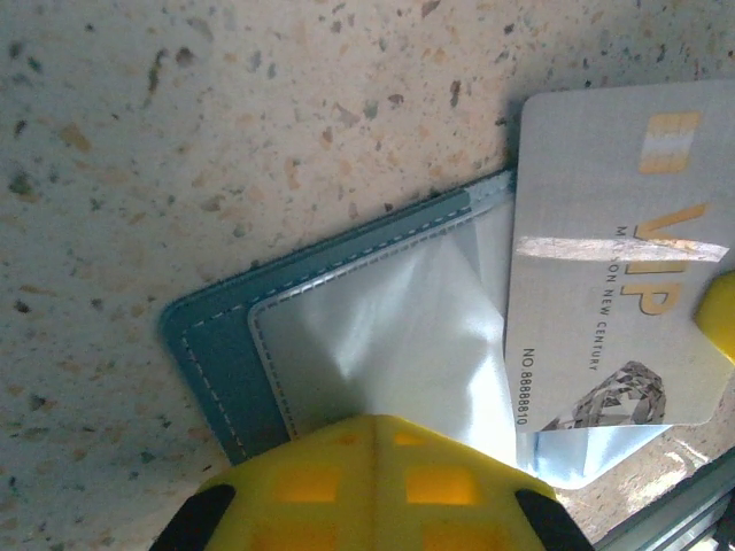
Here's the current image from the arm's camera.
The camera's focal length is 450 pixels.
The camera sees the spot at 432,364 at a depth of ten centimetres.
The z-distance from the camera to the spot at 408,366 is nine centimetres.
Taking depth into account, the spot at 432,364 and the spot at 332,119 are five centimetres apart.
